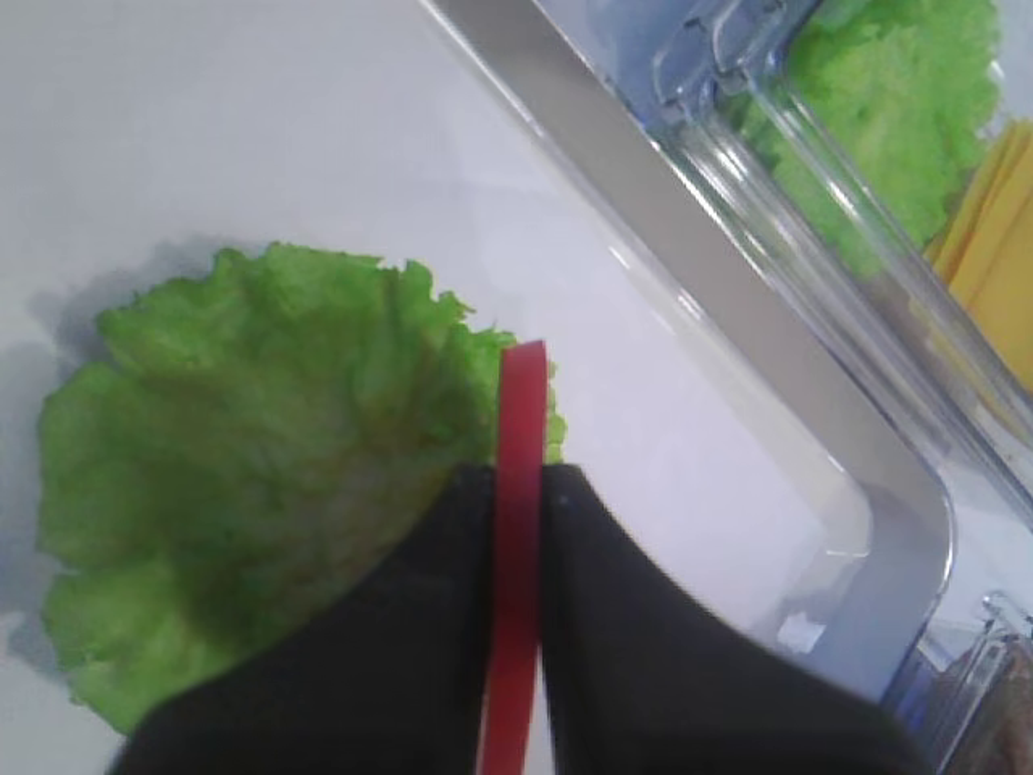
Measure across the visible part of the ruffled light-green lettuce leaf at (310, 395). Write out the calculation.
Actual size ≈ 8.5 cm
Opposite edges: (59, 563), (457, 298)
Apparent size = √((457 - 59)² + (563 - 298)²) = 478 px
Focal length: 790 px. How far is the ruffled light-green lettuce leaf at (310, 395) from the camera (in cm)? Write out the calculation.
Distance = focal length × actual size / apparent size = 790 × 8.5 / 478 = 14.0 cm
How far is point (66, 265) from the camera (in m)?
0.17
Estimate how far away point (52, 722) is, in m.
0.16
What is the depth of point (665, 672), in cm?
6.4
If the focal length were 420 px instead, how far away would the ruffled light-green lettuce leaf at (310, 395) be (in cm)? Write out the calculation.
Distance = focal length × actual size / apparent size = 420 × 8.5 / 478 = 7.5 cm
